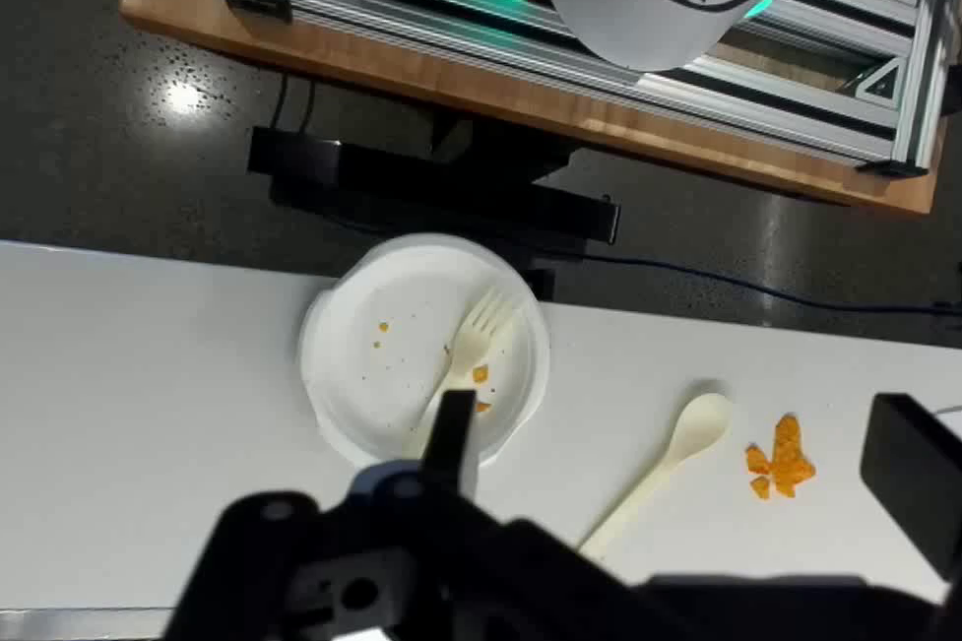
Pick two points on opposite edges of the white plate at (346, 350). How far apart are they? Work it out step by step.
Real size: about 15.1 cm
Edges: (299, 351), (548, 347)
Size in the image = sqrt((548 - 299)^2 + (351 - 347)^2) = 249 px
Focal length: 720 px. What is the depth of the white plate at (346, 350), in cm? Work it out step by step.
Depth = focal length * real size / size in the image = 720 * 15.1 / 249 = 43.7 cm
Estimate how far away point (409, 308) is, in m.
0.446
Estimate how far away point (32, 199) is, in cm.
100.7
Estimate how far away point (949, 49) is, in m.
0.539
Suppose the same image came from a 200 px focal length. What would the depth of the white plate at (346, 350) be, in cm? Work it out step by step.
Depth = focal length * real size / size in the image = 200 * 15.1 / 249 = 12.1 cm
